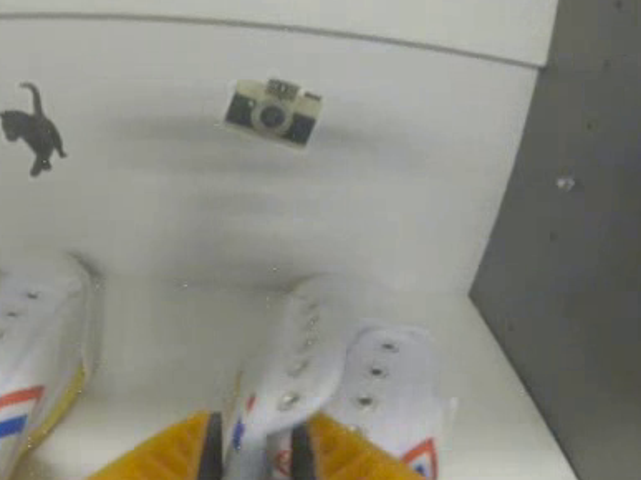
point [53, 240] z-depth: 270mm
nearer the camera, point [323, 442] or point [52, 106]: Point [323, 442]
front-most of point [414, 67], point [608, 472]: Point [608, 472]
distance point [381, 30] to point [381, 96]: 38mm
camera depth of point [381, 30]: 238mm
